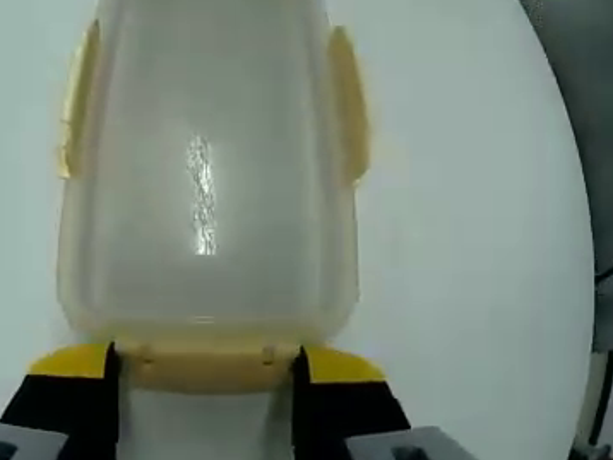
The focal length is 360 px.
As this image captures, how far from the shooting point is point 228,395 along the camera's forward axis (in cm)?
12.5

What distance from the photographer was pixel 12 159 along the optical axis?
0.11 m

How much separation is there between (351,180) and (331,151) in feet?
0.05

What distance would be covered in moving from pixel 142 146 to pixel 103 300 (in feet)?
0.20

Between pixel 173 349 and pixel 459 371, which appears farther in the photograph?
pixel 459 371

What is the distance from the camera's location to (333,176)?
144 millimetres

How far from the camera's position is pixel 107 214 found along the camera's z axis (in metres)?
0.12

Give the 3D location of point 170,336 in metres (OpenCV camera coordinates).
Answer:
(-0.045, 0.038, 0.117)

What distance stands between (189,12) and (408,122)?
0.376 ft

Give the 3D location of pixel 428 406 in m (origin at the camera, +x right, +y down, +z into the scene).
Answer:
(0.061, 0.081, 0.148)

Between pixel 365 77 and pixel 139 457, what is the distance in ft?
0.64

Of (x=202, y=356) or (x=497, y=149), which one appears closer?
(x=202, y=356)

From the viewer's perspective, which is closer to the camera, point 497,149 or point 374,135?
point 374,135

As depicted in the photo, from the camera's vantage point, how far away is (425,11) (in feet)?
0.61

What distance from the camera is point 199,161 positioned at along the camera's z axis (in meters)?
0.13

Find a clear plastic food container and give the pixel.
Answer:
(206, 175)

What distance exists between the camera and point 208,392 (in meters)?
0.12

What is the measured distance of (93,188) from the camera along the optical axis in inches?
4.56
